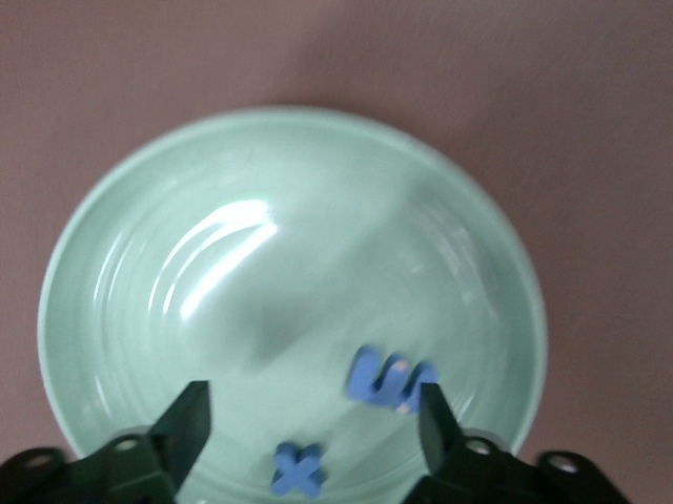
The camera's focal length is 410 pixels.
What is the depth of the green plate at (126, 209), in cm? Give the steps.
Actual size ≈ 19.1 cm
Edges: (39, 306), (542, 306)
Size in pixels = 542 - 39 = 503 px
Depth = focal length * actual size / size in pixels = 410 * 19.1 / 503 = 15.6 cm
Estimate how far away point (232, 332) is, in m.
0.182
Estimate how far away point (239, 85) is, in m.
0.160
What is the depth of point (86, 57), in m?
0.159
